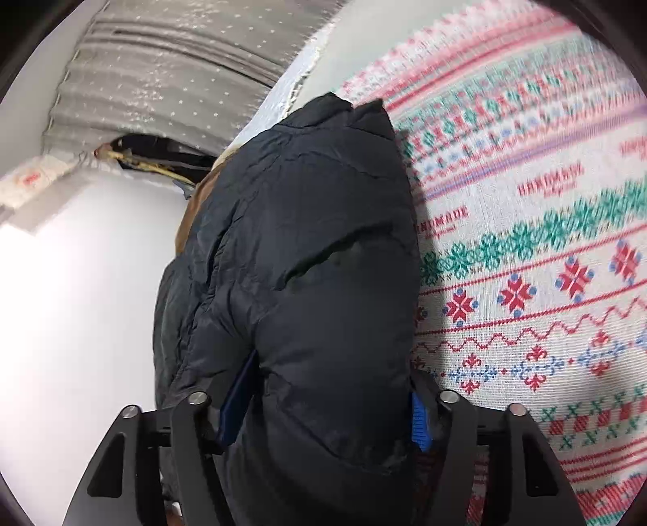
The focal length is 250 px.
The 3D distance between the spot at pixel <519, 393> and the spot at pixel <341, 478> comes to eighty-one millimetres.
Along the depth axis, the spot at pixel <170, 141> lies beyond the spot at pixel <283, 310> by one thousand six hundred ninety-two millimetres.
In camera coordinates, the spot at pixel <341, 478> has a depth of seventy-two millimetres.
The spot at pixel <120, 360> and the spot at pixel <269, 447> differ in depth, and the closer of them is the spot at pixel <269, 447>.
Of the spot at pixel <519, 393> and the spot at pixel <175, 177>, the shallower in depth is the spot at pixel <519, 393>.
